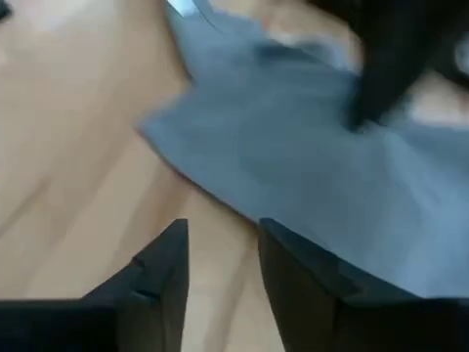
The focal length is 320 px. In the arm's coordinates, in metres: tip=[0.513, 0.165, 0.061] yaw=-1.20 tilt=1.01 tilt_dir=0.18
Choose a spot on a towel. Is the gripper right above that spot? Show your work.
Towel: at (309, 176)
Spot straight below the gripper: (179, 282)
Error right in the image ≈ 0.073 m
Error up in the image ≈ 0.064 m
Image right, in the arm's axes = (cos(yaw), sin(yaw)) = (cos(-1.20), sin(-1.20)) = (0.362, -0.932)
Image up, in the arm's axes = (-sin(yaw), cos(yaw)) = (0.932, 0.362)
Move = error right × image right + error up × image up = 0.073 × (0.362, -0.932) + 0.064 × (0.932, 0.362) = (0.086, -0.045) m
New position = tip + move = (0.513, 0.165) + (0.086, -0.045) = (0.599, 0.120) m
Distance to move = √(0.086² + (-0.045)²) = 0.097 m
Lined up (within 0.02 m)? 0.097 ≥ 0.02, so no
